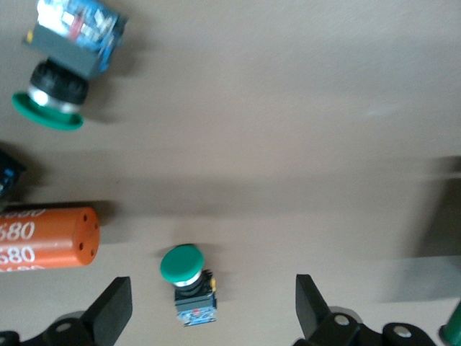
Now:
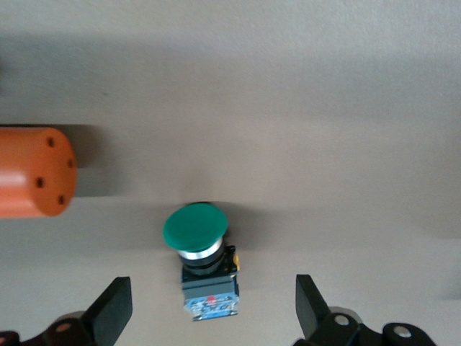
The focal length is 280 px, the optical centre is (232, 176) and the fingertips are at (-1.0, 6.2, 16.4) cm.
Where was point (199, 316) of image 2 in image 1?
[188, 323]
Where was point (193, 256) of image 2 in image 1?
[181, 284]
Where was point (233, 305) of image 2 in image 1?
[212, 315]
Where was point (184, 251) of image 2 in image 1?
[174, 281]
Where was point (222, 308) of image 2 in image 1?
[204, 316]
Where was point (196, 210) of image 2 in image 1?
[183, 251]
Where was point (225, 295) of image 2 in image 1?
[205, 308]
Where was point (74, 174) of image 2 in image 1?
[99, 232]
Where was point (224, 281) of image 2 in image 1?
[204, 299]
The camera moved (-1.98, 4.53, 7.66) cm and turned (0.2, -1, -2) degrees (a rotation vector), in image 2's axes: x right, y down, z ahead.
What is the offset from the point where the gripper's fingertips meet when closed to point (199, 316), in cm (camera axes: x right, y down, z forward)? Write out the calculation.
Same point in image 1: (188, 323)
Lens distortion: small
Without the rotation = (188, 323) rotated by (-0.2, 1, 2) degrees = (188, 322)
Disparity in x = 188 − 199 = -11 px
Pixels from centre = 188 − 232 = -44 px
Depth = (focal length × move right − pixels from centre × move ahead) ÷ disparity = (280 × (-1.98) − (-44) × 7.66) ÷ (-11) = (-554.4 − (-337.04)) ÷ (-11) = -217.36 ÷ (-11) = 19.8 cm
Right of the camera ≈ -2.3 cm
Down from the camera ≈ 10.1 cm
Offset = (right, down, depth) − fingertips = (-2.3, 10.1, 19.8) − (-1.0, 6.2, 16.4) = (-1.3, 3.9, 3.4) cm
Would the fingertips close on that exact spot? no
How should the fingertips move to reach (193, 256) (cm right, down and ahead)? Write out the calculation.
Same point in image 1: (181, 284)
Lens distortion: small
Without the rotation = (181, 284) rotated by (-0.2, 1, 2) degrees = (182, 283)
Disparity in y = 283 − 256 = 27 px
Pixels from centre = 283 − 176 = 107 px
Depth = (focal length × move down − pixels from centre × move ahead) ÷ disparity = (280 × 4.53 − 107 × 7.66) ÷ 27 = (1268.4 − 819.62) ÷ 27 = 448.78 ÷ 27 = 16.6 cm
Right of the camera = (x − centre x) × depth ÷ focal length = (193 − 232) × 16.6 ÷ 280 = -2.3 cm
Down from the camera = (y − centre y) × depth ÷ focal length = (256 − 176) × 16.6 ÷ 280 = 4.7 cm
Offset = (right, down, depth) − fingertips = (-2.3, 4.7, 16.6) − (-1.0, 6.2, 16.4) = (-1.3, -1.5, 0.2) cm
Would the fingertips close on that exact spot? maybe
